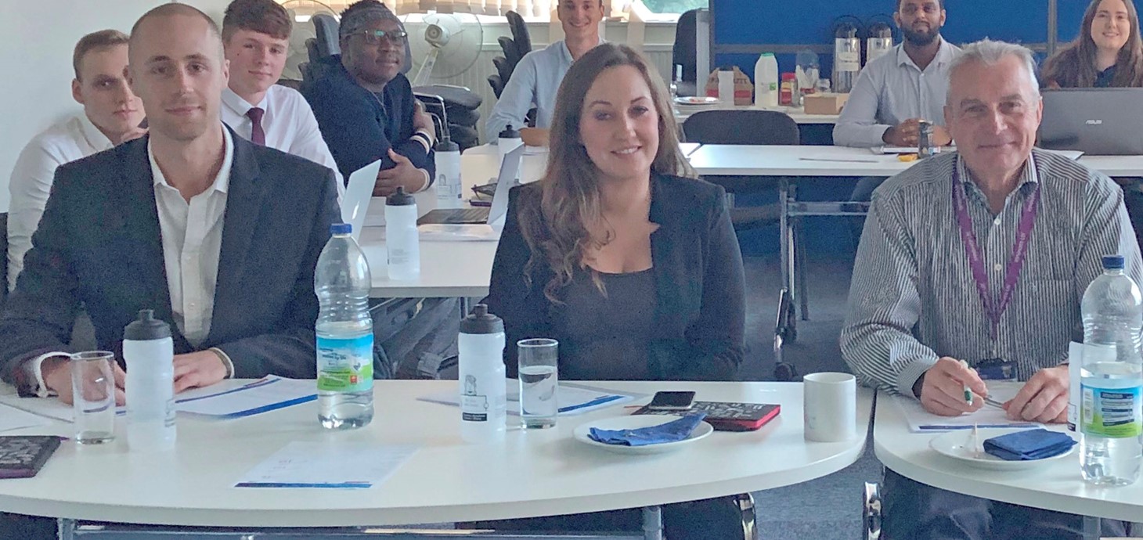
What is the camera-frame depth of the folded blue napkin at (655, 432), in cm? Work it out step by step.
Edge pixels: (587, 436), (704, 420)
Real size across the line of sight ≈ 15.8 cm
Size in pixels = √((704 − 587)² + (436 − 420)²) = 118 px
Focal length ≈ 1220 px
Depth = focal length × real size / size in pixels = 1220 × 15.8 / 118 = 163.4 cm
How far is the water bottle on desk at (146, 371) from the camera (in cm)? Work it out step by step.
Edge pixels: (146, 309), (151, 449)
Real size across the line of sight ≈ 19.0 cm
Size in pixels = √((151 − 146)² + (449 − 309)²) = 140 px
Depth = focal length × real size / size in pixels = 1220 × 19.0 / 140 = 165.6 cm
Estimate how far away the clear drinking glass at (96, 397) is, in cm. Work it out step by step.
Edge pixels: (92, 351), (96, 444)
Real size across the line of sight ≈ 13.0 cm
Size in pixels = √((96 − 92)² + (444 − 351)²) = 93 px
Depth = focal length × real size / size in pixels = 1220 × 13.0 / 93 = 170.5 cm
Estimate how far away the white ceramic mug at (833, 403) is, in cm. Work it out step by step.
Edge pixels: (828, 371), (828, 442)
Real size across the line of sight ≈ 9.7 cm
Size in pixels = 442 − 371 = 71 px
Depth = focal length × real size / size in pixels = 1220 × 9.7 / 71 = 166.7 cm
